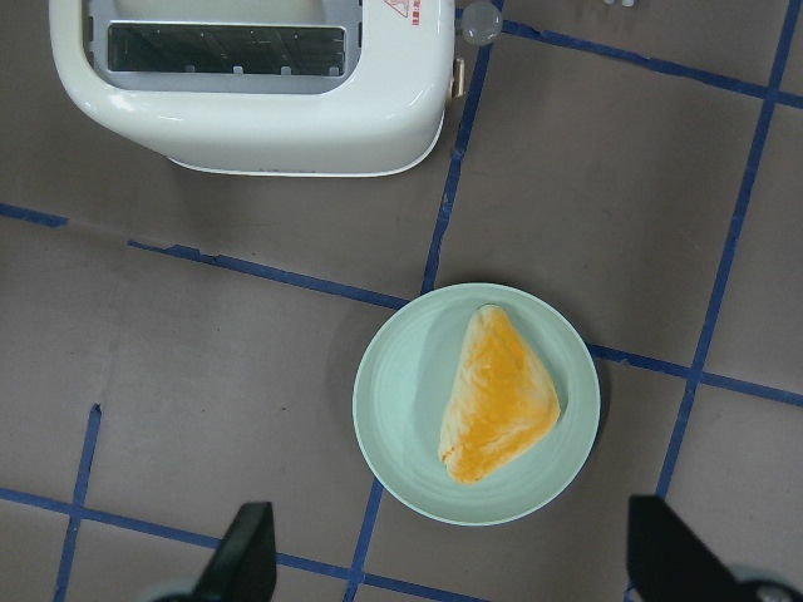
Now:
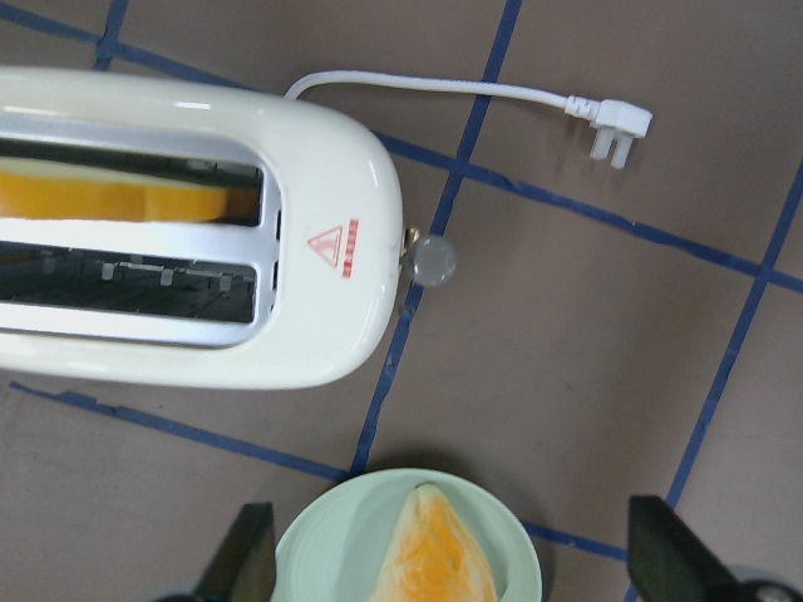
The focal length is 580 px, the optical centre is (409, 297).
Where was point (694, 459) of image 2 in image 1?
[729, 271]
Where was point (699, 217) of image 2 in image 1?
[706, 49]
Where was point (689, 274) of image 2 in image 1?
[703, 100]
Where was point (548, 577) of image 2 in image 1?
[606, 393]
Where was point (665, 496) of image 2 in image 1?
[707, 305]
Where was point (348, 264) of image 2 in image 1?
[416, 13]
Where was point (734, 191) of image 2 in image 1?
[734, 24]
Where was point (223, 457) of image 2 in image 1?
[308, 295]
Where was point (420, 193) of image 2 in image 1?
[460, 49]
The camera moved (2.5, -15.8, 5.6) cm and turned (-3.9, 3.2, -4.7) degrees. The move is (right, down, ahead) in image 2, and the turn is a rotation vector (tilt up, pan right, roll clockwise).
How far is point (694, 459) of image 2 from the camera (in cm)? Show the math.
In image 1: (729, 271)
Lens distortion: small
Corrected for the turn = (729, 271) rotated by (3.9, -3.2, 4.7) degrees = (692, 257)
Shift in y = 257 − 459 = -202 px
Pixels from centre = 257 − 297 = -40 px
Depth = (focal length × move down − pixels from centre × move ahead) / shift = (580 × (-15.8) − (-40) × 5.6) / (-202) = (-9164 − (-224)) / (-202) = -8940 / (-202) = 44.3 cm
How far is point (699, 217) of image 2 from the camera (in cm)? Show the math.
In image 1: (706, 49)
Lens distortion: small
Corrected for the turn = (706, 49) rotated by (3.9, -3.2, 4.7) degrees = (695, 33)
Shift in y = 33 − 217 = -184 px
Pixels from centre = 33 − 297 = -264 px
Depth = (focal length × move down − pixels from centre × move ahead) / shift = (580 × (-15.8) − (-264) × 5.6) / (-184) = (-9164 − (-1478.4)) / (-184) = -7685.6 / (-184) = 41.8 cm
